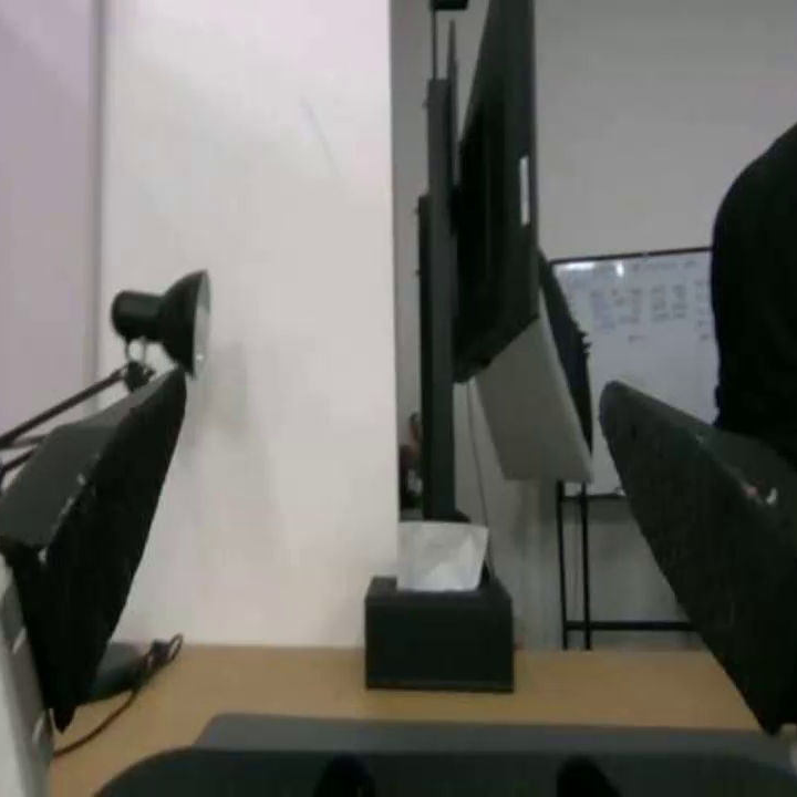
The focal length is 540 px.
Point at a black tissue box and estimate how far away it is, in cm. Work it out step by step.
Position in the image: (430, 640)
Endpoints: (365, 634), (512, 635)
Span in the image = √((512 - 365)² + (635 - 634)²) = 147 px
Physical span ≈ 19.3 cm
Distance = focal length × physical span / span in the image = 540 × 19.3 / 147 = 70.9 cm
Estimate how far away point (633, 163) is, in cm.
277.0
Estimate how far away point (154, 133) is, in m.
0.97
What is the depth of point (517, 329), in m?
0.88
